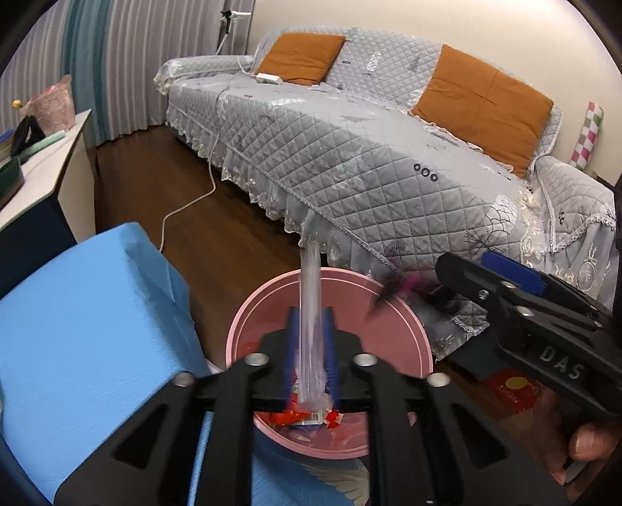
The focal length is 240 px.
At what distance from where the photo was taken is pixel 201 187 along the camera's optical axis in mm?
946

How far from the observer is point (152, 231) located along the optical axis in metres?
0.716

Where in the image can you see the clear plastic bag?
(311, 311)

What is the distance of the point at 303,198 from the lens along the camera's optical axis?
0.610m

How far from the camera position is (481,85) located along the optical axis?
1.744 ft

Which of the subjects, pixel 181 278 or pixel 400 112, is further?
pixel 400 112

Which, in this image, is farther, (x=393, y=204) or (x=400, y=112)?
(x=400, y=112)

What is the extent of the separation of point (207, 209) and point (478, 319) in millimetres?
913

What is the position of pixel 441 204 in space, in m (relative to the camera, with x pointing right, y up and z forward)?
(0.225, 0.086, 0.365)

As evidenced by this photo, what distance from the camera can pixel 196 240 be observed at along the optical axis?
72.2 cm

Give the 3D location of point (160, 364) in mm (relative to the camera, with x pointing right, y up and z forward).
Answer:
(-141, -103, 174)

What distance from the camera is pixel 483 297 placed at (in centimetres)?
9.4

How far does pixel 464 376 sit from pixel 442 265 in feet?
2.033

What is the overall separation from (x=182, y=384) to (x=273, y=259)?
0.666 m

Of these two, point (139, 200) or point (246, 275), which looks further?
point (139, 200)

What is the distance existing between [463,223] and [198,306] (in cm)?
61.7

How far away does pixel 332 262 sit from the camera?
636 mm

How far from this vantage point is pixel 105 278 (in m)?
0.216
